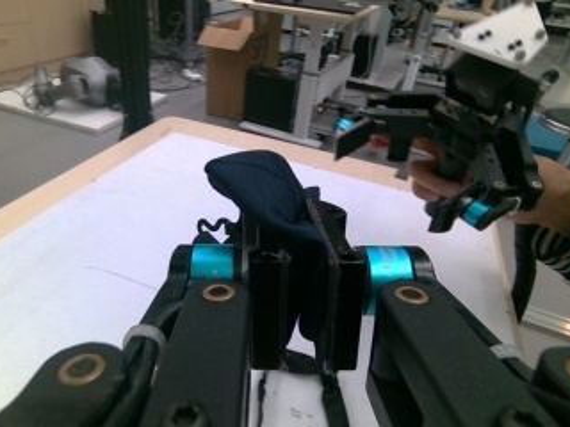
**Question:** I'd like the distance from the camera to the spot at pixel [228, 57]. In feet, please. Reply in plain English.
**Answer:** The camera is 7.1 feet from the spot at pixel [228, 57].

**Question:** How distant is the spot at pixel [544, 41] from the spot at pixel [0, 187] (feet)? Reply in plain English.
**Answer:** It comes to 6.2 feet.

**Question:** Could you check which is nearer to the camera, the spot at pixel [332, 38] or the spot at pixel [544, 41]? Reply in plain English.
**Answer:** The spot at pixel [544, 41] sits closer.

